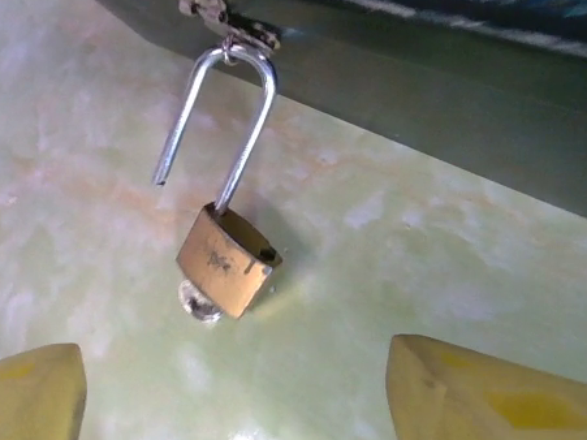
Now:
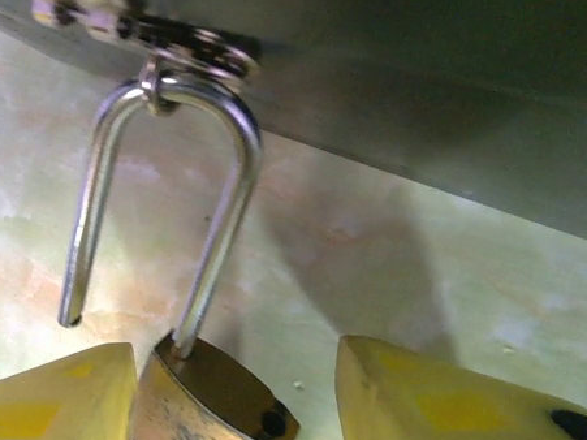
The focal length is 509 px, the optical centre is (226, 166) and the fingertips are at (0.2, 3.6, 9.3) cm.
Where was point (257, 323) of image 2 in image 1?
[266, 214]
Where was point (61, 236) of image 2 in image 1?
[141, 160]
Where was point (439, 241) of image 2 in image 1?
[380, 167]
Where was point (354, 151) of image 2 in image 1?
[338, 110]
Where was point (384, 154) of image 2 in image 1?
[356, 111]
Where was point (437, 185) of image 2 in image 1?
[385, 134]
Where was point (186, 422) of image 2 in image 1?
[217, 249]
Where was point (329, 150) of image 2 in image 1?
[324, 110]
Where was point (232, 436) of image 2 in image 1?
[243, 256]
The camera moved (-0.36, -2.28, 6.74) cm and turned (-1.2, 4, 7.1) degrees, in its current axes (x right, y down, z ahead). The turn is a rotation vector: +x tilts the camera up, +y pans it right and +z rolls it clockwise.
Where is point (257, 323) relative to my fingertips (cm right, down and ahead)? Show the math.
Same point in image 1: (266, 214)
Lens distortion: small
Corrected for the turn = (266, 214) rotated by (1.2, -4, -7.1) degrees = (235, 200)
Shift in y = 200 - 323 = -123 px
Pixels from centre = 200 - 166 = 34 px
Depth = (focal length · move down - pixels from centre · move ahead) / shift = (509 · (-2.28) - 34 · 6.74) / (-123) = (-1160.52 - 229.16) / (-123) = -1389.68 / (-123) = 11.3 cm
Right of the camera = (x - centre x) · depth / focal length = (257 - 226) · 11.3 / 509 = 0.7 cm
Down from the camera = (y - centre y) · depth / focal length = (323 - 166) · 11.3 / 509 = 3.5 cm
Offset = (right, down, depth) - fingertips = (0.7, 3.5, 11.3) - (0.2, 3.6, 9.3) = (0.5, -0.1, 2.0) cm
Would the fingertips close on that exact spot? no
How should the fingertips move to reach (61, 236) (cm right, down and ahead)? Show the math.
Same point in image 1: (141, 160)
Lens distortion: small
Corrected for the turn = (141, 160) rotated by (1.2, -4, -7.1) degrees = (103, 162)
Shift in y = 162 - 236 = -74 px
Pixels from centre = 162 - 166 = -4 px
Depth = (focal length · move down - pixels from centre · move ahead) / shift = (509 · (-2.28) - (-4) · 6.74) / (-74) = (-1160.52 - (-26.96)) / (-74) = -1133.56 / (-74) = 15.3 cm
Right of the camera = (x - centre x) · depth / focal length = (61 - 226) · 15.3 / 509 = -5.0 cm
Down from the camera = (y - centre y) · depth / focal length = (236 - 166) · 15.3 / 509 = 2.1 cm
Offset = (right, down, depth) - fingertips = (-5.0, 2.1, 15.3) - (0.2, 3.6, 9.3) = (-5.2, -1.5, 6.0) cm
Would the fingertips close on that exact spot? no
